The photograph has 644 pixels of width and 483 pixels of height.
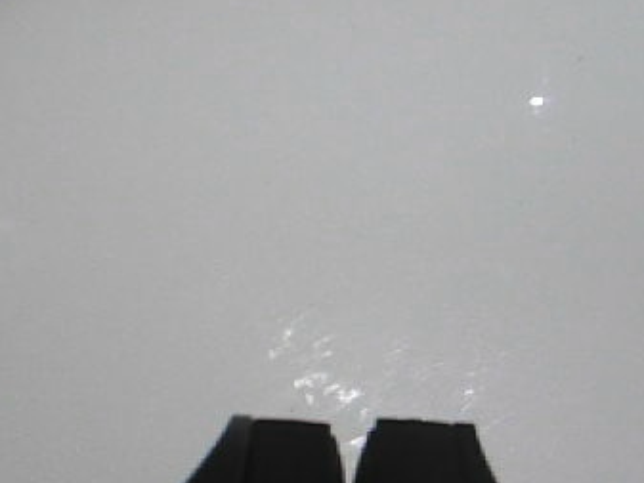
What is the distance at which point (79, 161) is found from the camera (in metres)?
0.650

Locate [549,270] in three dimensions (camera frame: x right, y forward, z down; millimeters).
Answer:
(122, 499, 15)

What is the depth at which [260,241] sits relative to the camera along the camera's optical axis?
560 mm

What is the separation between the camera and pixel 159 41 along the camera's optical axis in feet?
2.444

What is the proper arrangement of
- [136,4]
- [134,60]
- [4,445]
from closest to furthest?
[4,445] < [134,60] < [136,4]

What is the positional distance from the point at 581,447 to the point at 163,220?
0.295 meters

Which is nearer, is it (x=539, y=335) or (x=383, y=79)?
(x=539, y=335)

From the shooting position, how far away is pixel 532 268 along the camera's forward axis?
50.3cm

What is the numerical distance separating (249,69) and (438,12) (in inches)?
5.78

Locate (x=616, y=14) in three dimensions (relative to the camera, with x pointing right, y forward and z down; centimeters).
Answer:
(20.6, 65.8, -15.9)

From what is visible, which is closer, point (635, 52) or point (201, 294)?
point (201, 294)

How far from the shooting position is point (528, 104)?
60.5 centimetres

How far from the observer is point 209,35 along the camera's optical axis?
73.9cm

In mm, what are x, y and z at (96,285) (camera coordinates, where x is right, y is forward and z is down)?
(-133, 558, 26)

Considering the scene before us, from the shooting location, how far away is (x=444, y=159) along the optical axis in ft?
1.910

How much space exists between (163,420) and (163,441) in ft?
0.043

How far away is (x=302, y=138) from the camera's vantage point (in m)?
0.623

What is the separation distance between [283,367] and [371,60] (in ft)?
0.905

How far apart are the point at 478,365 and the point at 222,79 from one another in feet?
1.072

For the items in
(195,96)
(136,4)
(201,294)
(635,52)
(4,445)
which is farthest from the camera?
(136,4)

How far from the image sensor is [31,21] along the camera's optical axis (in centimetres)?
80.0

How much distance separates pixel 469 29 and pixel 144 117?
9.48 inches
